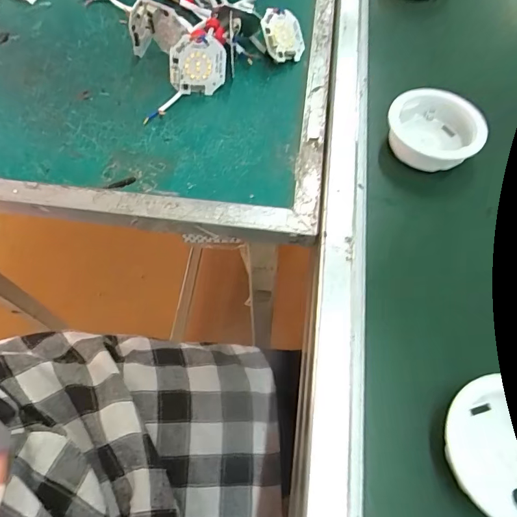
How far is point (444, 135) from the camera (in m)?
0.31
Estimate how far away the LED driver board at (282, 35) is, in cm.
38.7
